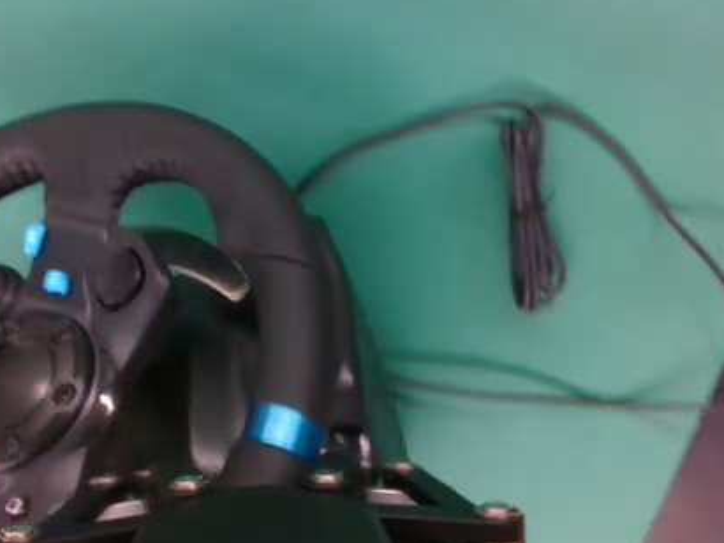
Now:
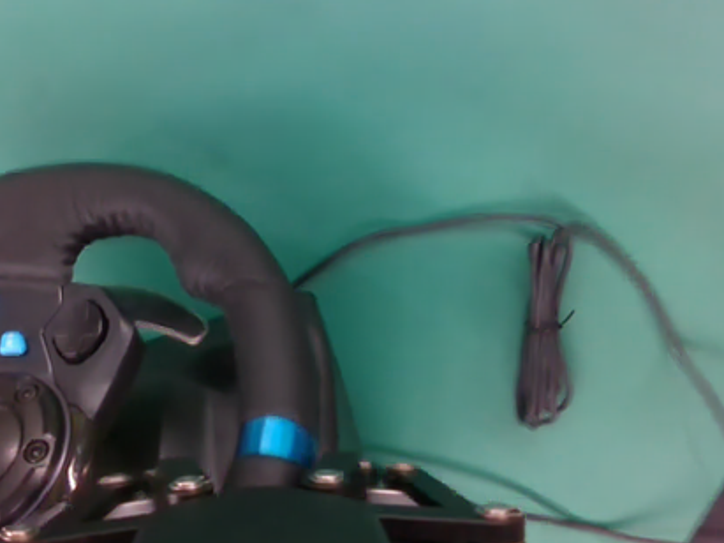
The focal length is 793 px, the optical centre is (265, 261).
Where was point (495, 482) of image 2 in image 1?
[504, 370]
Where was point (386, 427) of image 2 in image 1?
[397, 327]
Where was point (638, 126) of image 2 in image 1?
out of view
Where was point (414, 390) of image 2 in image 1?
[413, 291]
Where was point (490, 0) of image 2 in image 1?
out of view
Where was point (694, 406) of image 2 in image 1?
[690, 266]
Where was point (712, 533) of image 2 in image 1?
out of view
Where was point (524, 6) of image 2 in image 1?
out of view
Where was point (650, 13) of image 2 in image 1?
out of view
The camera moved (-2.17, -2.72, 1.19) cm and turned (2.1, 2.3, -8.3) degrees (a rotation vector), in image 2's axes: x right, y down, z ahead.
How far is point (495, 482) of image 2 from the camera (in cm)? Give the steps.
In image 1: (504, 370)
Lens distortion: small
Without the rotation = (504, 370) rotated by (-2.1, -2.3, 8.3) degrees = (451, 429)
Shift in y = 429 - 482 = -53 px
Pixels from centre = 429 - 261 = 168 px
Depth = (focal length · move down - pixels from centre · move ahead) / shift = (793 · (-2.72) - 168 · 1.19) / (-53) = (-2156.96 - 199.92) / (-53) = -2356.88 / (-53) = 44.5 cm
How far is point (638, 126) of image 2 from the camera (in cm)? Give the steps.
In image 1: out of view, so can't triangulate
Estimated depth ≈ 40.7 cm
